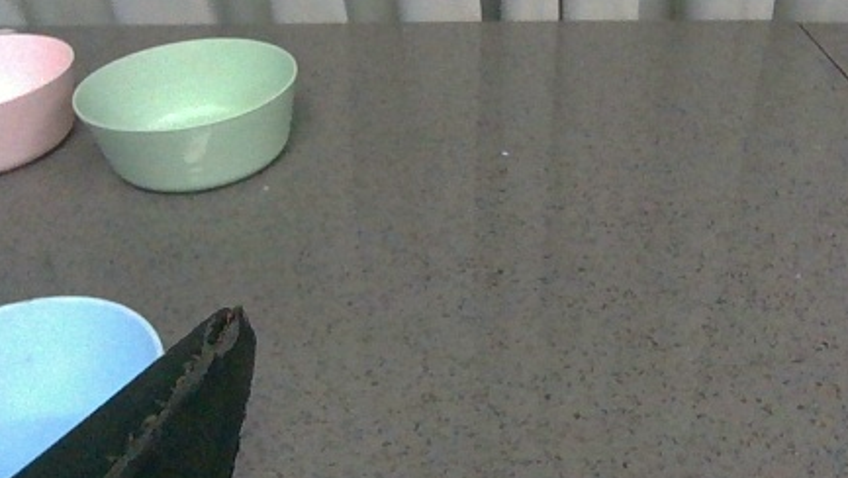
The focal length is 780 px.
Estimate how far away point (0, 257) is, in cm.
36.2
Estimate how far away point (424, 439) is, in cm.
26.9
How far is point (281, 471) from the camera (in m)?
0.259
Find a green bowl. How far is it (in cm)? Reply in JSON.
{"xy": [222, 130], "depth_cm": 38.4}
